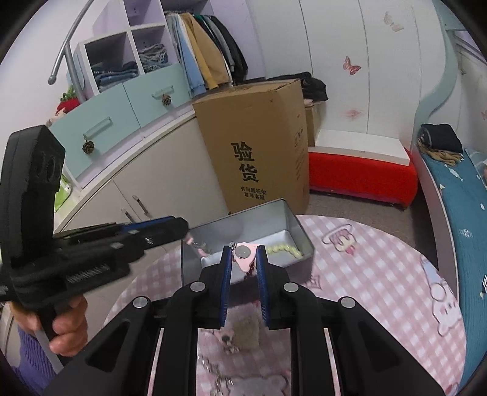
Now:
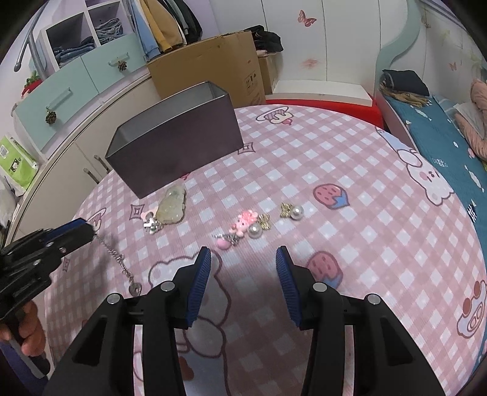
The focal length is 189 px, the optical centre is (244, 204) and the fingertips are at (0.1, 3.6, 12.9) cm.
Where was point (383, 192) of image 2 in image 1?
[408, 332]
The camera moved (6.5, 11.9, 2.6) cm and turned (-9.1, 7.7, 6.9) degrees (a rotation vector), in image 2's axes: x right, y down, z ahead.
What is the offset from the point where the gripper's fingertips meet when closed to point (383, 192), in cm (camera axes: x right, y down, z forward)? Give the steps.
Same point in image 1: (408, 332)
Lens distortion: too large to triangulate
Depth by eye ≈ 13.8 cm
Right of the camera ≈ 12.8 cm
Down from the camera ≈ -1.1 cm
Offset = (right, down, depth) − fingertips = (12.8, -1.1, 13.8) − (0.1, 3.6, 12.9) = (12.7, -4.7, 0.9) cm
Between the fingers? no
